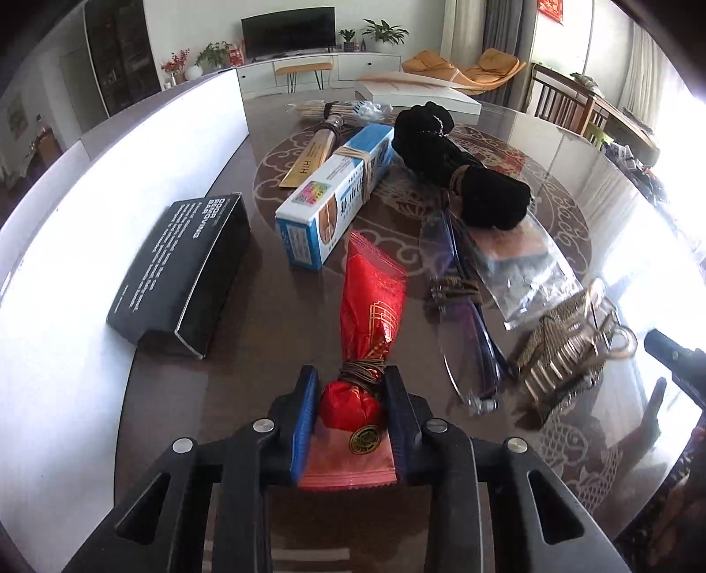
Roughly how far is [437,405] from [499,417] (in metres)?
0.04

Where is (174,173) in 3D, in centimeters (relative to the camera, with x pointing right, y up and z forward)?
(-13.3, 10.4, 16.2)

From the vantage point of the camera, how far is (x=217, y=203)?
0.502ft

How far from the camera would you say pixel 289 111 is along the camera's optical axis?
0.30 metres

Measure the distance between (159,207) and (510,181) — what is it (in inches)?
9.70

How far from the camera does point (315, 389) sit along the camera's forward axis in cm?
11.0

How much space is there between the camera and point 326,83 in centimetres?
194.9

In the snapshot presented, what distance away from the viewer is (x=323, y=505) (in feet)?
0.32

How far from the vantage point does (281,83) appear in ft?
6.13

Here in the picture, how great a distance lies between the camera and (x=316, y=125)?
29.5cm

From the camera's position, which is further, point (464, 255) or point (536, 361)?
point (464, 255)

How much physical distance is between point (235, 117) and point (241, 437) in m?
0.33

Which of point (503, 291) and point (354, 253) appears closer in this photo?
point (354, 253)

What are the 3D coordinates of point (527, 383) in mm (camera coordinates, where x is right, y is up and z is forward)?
(95, -40, 115)

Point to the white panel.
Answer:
(88, 185)

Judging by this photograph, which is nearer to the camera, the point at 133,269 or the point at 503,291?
the point at 133,269

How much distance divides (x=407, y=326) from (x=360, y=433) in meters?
0.07

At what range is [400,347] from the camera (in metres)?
0.14
